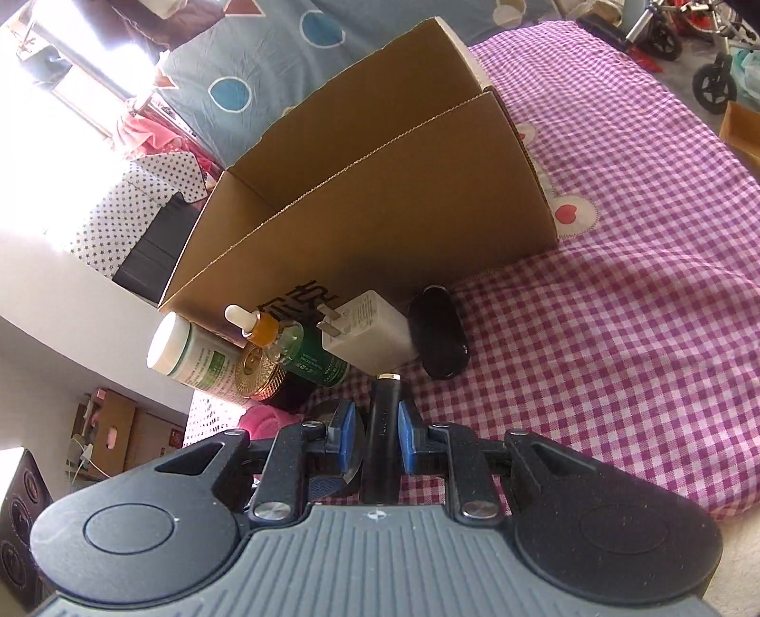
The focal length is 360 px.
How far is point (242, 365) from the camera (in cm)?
25.9
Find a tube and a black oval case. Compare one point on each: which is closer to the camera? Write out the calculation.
Tube: at (385, 427), depth ≈ 12.7 cm
Black oval case: at (440, 332), depth ≈ 20.4 cm
Compare the depths: 12.7 < 20.4
Answer: tube
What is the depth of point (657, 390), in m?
0.12
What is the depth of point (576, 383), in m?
0.15
